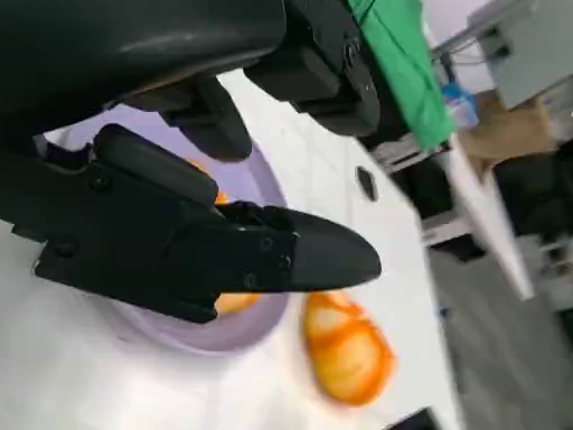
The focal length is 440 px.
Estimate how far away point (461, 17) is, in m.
2.010
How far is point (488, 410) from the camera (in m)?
2.207
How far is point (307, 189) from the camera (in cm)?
49.3
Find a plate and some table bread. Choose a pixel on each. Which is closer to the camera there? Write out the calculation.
Plate: pixel (204, 335), depth ≈ 26.6 cm
Table bread: pixel (346, 352), depth ≈ 34.6 cm
Compare the depths: 26.6 < 34.6
Answer: plate
